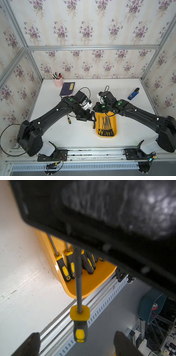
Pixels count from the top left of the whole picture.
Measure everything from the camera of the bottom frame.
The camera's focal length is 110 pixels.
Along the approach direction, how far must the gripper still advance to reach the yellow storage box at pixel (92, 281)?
14.8 centimetres
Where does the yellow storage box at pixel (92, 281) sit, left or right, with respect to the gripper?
Right
